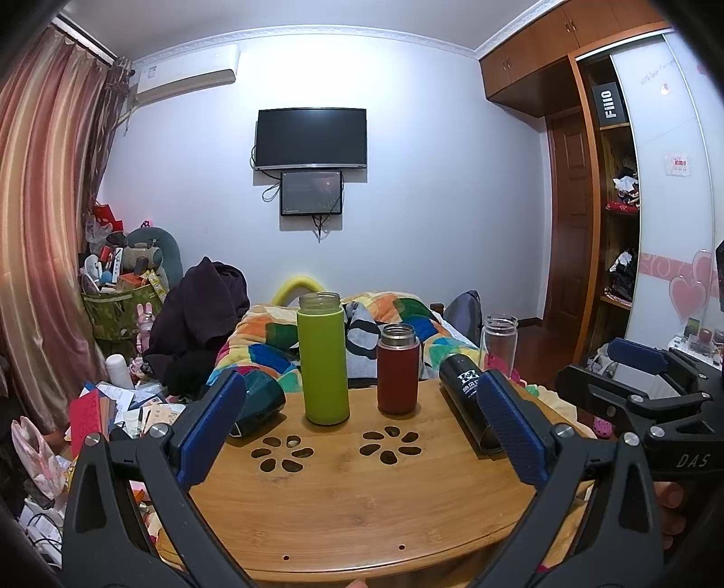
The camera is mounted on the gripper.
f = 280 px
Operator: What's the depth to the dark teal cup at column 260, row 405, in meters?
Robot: 0.332 meters.
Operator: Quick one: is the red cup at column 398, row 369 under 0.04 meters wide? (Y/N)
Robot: N.
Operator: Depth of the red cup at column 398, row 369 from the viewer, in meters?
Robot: 0.370 meters.
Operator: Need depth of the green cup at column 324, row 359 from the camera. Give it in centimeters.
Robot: 34.6 centimeters.
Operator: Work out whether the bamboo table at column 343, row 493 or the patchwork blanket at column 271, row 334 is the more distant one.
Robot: The patchwork blanket.
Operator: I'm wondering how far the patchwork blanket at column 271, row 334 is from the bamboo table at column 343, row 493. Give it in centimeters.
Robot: 71.2 centimeters.
